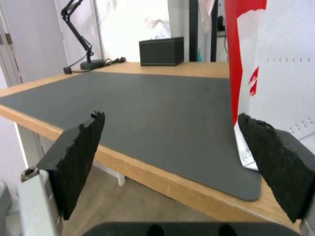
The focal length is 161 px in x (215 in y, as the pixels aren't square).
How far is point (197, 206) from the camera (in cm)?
21.2
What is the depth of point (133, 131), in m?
0.327
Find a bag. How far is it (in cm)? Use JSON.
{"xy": [279, 72], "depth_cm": 17.0}
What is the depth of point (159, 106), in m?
0.414
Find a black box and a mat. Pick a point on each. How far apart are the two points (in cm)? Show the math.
Black box: pixel (162, 51), depth ≈ 78.1 cm
Mat: pixel (147, 111), depth ≈ 39.5 cm
Difference in the image plane ≈ 23.3 cm
Depth difference = 78.1 − 39.5 = 38.6 cm
Distance = √(difference in the image plane² + depth difference²) = √(23.3² + 38.6²) = 45.1 cm
